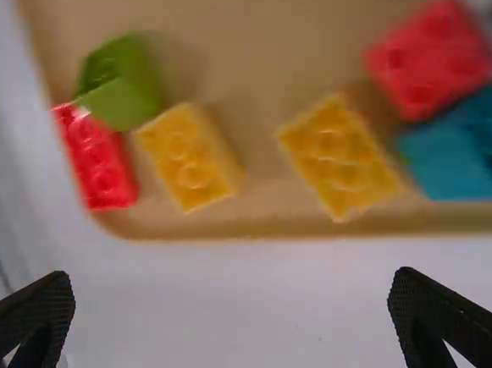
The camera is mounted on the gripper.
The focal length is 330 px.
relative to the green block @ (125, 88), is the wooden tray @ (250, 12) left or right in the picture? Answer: Right
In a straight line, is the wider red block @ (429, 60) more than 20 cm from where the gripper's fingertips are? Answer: No
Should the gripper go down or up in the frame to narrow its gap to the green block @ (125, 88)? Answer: Up
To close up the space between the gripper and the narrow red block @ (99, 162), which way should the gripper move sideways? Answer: Left
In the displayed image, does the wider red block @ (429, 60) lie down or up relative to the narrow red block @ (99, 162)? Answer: Up
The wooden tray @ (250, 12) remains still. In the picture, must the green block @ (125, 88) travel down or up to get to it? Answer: Up
